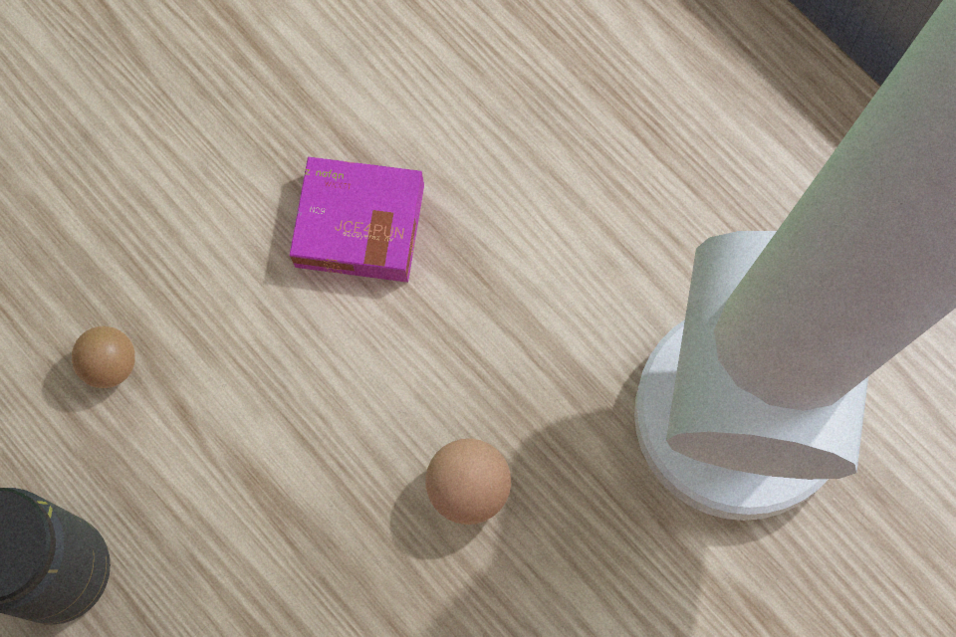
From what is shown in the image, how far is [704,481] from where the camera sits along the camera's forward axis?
1.032 metres

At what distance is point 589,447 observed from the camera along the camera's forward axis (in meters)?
1.077

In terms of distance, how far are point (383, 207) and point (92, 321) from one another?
0.222 meters

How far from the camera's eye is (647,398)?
1049 millimetres

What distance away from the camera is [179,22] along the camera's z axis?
1.173 metres

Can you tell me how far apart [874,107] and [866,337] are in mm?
151

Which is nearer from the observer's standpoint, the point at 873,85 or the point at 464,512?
the point at 464,512

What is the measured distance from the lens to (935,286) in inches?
24.47

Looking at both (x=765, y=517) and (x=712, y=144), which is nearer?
(x=765, y=517)

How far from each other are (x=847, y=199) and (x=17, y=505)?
556mm

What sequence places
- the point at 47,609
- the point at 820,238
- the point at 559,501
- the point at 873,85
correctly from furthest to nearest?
the point at 873,85, the point at 559,501, the point at 47,609, the point at 820,238

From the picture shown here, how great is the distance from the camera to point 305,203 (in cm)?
109.9

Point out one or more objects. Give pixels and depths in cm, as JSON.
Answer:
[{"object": "ball", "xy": [468, 481], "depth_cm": 101.6}]

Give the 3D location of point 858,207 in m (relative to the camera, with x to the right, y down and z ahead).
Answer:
(0.147, -0.043, 0.608)

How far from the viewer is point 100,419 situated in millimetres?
1093

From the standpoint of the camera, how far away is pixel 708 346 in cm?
88.8

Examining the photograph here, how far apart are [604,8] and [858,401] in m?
0.411

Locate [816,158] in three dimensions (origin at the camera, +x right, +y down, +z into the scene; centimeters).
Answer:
(24.2, -11.4, 112.7)
